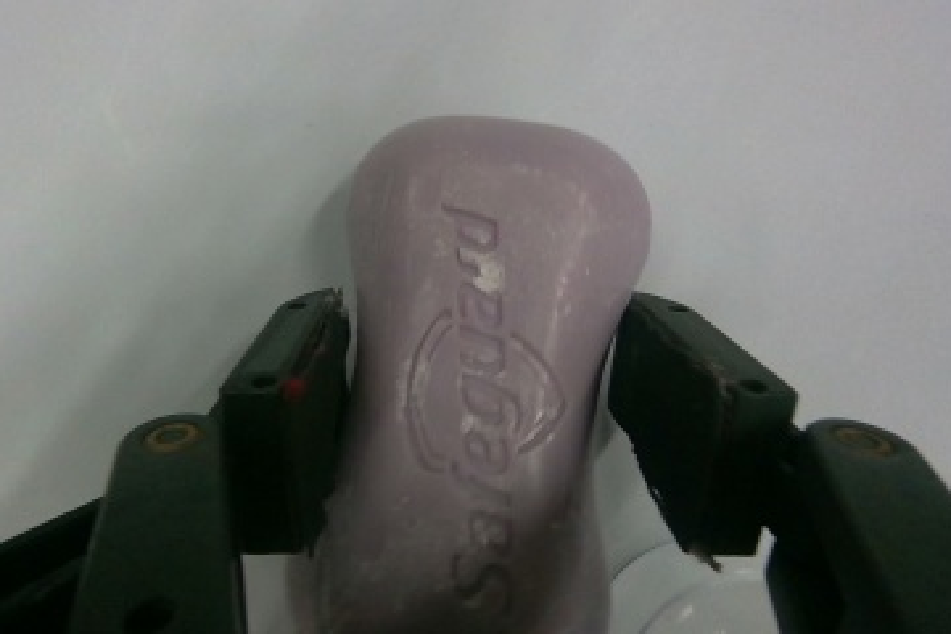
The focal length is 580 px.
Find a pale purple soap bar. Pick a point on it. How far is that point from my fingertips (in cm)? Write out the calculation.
Where the fingertips would meet: pixel (477, 355), depth ≈ 11.4 cm
Pale purple soap bar: pixel (500, 210), depth ≈ 8.1 cm
Forward = object depth - fingertip depth = 8.1 - 11.4 = -3.3 cm
Right of the fingertips ≈ 0.1 cm
Down from the fingertips ≈ -2.3 cm
Straight-line distance = √(forward² + right² + down²) = √((-3.3)² + 0.1² + (-2.3)²) = 4.0 cm
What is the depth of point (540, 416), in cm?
7.8
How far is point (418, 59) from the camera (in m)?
0.123
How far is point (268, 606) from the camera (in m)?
0.096
